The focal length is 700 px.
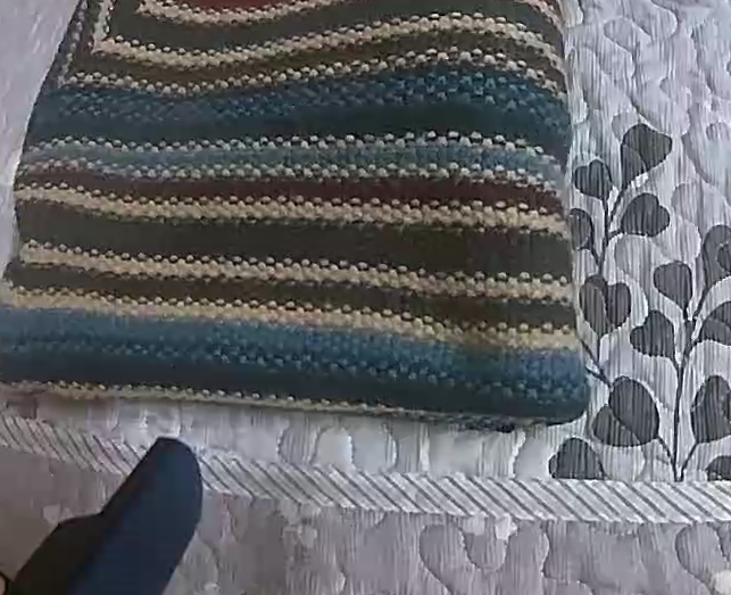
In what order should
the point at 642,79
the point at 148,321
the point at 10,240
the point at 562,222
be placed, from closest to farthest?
the point at 562,222 < the point at 148,321 < the point at 642,79 < the point at 10,240

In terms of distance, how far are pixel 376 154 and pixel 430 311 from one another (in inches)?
2.55

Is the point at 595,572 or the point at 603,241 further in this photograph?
the point at 603,241

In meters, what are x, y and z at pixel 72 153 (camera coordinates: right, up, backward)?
(-0.133, 0.061, -0.290)

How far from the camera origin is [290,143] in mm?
283

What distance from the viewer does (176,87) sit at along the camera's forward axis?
0.994 ft

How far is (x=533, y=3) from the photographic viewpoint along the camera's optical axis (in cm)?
26.4

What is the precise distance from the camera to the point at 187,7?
1.023 ft

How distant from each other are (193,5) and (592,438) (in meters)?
0.27

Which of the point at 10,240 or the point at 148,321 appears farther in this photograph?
the point at 10,240

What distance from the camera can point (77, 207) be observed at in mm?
285

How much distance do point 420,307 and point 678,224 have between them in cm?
13.0

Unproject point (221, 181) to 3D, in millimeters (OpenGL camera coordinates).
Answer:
(-62, 48, -291)

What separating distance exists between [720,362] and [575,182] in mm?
107

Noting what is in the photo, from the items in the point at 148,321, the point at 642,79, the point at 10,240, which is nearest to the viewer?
the point at 148,321

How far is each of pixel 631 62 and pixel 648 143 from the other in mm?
51

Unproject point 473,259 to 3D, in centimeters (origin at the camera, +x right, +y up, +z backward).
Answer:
(4.0, 1.4, -25.6)

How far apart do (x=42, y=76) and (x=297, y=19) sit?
232 millimetres

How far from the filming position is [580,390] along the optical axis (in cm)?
24.5

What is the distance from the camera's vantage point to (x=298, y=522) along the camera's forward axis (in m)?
0.29

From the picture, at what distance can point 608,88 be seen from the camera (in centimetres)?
32.6

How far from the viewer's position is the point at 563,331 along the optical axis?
0.25 metres
